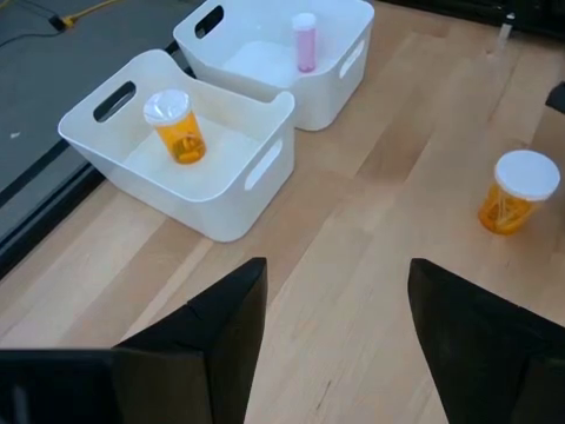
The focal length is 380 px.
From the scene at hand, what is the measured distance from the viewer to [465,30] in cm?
50.4

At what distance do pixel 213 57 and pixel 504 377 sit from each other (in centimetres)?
50.0

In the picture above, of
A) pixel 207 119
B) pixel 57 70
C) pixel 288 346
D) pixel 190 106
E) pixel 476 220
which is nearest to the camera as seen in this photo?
pixel 288 346

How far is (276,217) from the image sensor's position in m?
0.38

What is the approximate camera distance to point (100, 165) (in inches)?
14.57

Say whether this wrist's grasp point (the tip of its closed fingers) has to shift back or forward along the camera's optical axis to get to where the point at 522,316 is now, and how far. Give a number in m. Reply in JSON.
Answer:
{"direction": "back", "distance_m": 0.041}

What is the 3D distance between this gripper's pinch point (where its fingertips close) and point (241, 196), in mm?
222

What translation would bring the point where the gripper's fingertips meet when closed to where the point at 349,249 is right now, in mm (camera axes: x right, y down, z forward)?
(45, 14, 236)

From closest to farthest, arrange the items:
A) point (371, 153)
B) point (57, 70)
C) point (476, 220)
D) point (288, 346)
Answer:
point (288, 346)
point (476, 220)
point (371, 153)
point (57, 70)

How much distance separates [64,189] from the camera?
1.334 feet

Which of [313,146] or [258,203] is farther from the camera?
[313,146]

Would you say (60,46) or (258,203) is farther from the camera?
(60,46)

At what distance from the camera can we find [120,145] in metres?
0.42

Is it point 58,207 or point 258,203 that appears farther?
point 58,207

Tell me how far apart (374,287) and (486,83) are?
300 mm

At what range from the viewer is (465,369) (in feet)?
0.24

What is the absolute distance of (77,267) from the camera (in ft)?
1.22

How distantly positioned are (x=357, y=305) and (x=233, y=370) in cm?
25.4

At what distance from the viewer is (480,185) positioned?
36.4 centimetres

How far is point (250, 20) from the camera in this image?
51.3 cm

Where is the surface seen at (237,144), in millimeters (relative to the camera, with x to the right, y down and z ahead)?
(-49, -75, 427)

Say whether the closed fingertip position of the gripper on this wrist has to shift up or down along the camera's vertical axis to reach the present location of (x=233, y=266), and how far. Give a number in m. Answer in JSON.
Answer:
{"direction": "down", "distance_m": 0.030}

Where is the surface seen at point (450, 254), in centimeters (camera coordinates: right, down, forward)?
(14.8, 3.8, 32.8)

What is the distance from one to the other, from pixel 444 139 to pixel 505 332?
1.247ft

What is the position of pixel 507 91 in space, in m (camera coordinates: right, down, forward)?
(0.264, -0.141, 0.430)

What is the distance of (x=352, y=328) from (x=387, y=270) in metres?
0.06

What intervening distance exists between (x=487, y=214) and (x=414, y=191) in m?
0.07
